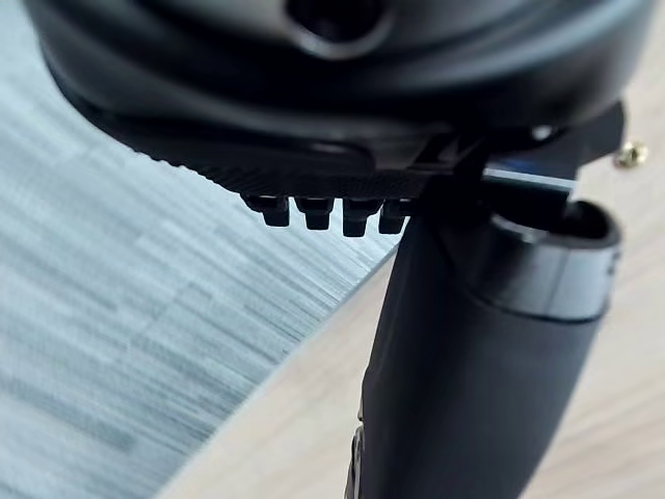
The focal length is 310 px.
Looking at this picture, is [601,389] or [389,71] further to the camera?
[601,389]

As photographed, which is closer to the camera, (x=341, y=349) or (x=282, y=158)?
(x=282, y=158)

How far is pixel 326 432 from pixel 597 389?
123 mm

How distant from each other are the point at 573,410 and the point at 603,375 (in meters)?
0.020

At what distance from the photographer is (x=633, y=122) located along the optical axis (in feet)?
0.423

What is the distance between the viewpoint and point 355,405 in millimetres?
138

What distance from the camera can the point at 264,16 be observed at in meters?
0.038

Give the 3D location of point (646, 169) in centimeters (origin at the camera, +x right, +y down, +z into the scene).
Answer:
(13.1, -4.2, 13.2)

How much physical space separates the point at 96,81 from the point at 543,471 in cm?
20.7

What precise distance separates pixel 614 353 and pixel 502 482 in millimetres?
133

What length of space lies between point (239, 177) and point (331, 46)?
0.109 ft

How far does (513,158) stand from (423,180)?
0.015 metres

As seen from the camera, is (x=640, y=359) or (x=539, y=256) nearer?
(x=539, y=256)

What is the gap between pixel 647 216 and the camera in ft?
0.446

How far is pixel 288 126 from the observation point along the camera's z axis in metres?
0.046

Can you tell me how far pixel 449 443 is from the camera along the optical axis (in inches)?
1.91

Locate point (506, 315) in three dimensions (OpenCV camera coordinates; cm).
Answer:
(2.1, 0.7, 4.1)

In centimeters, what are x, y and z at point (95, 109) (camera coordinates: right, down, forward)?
(-4.0, -2.5, 4.9)

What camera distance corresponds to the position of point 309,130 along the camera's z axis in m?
0.047

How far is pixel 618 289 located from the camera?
0.469ft

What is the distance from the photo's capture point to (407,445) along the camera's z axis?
0.052 m
